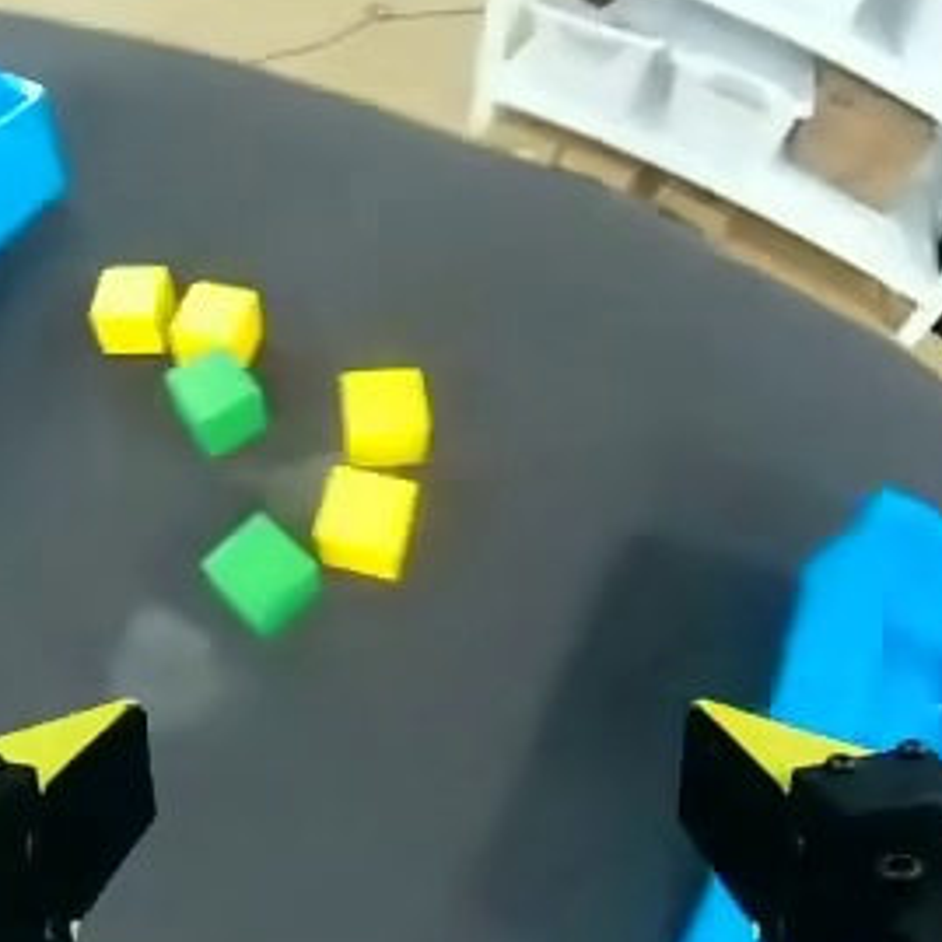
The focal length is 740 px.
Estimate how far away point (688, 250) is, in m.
0.40
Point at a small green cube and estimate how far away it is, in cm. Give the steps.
Location: (260, 569)
Opposite edges: (232, 607), (297, 543)
Apparent size = sqrt((297 - 232)^2 + (607 - 543)^2) = 91 px
Physical size ≈ 3.2 cm
Distance from the camera = focal length * physical size / apparent size = 740 * 3.2 / 91 = 26.0 cm
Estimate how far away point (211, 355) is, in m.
0.30
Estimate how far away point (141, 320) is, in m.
0.31
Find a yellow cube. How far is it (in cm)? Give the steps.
Location: (362, 530)
Opposite edges: (320, 512), (406, 531)
Apparent size = sqrt((406 - 320)^2 + (531 - 512)^2) = 88 px
Physical size ≈ 3.2 cm
Distance from the camera = focal length * physical size / apparent size = 740 * 3.2 / 88 = 26.9 cm
